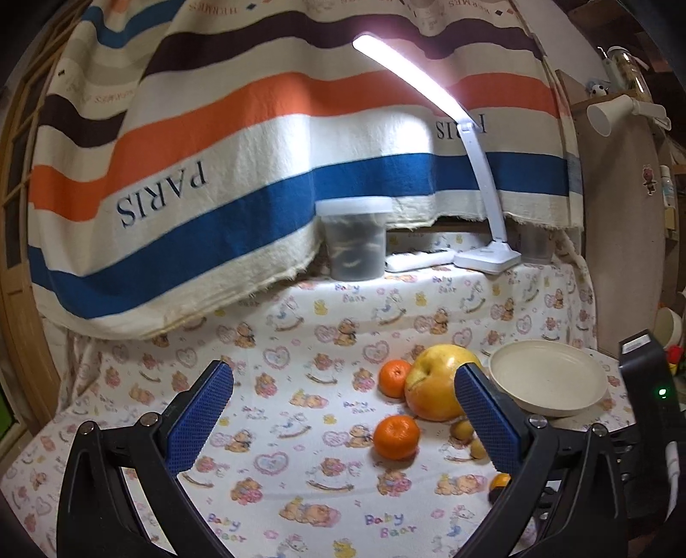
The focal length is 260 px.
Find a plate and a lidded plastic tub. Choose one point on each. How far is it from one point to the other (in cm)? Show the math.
Plate: at (549, 382), depth ≈ 26.6 cm
Lidded plastic tub: at (353, 241), depth ≈ 32.8 cm
Gap across the image ≈ 33.7 cm
Depth gap = 32.8 - 26.6 = 6.2 cm
Distance = sqrt(gap across the image^2 + depth gap^2) = sqrt(33.7^2 + 6.2^2) = 34.3 cm
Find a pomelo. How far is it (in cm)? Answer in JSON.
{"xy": [437, 382], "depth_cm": 23.4}
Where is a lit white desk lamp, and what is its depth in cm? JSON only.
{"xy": [486, 253], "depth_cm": 36.8}
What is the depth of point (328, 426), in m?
0.270
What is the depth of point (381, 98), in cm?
31.1
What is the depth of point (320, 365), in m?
0.340
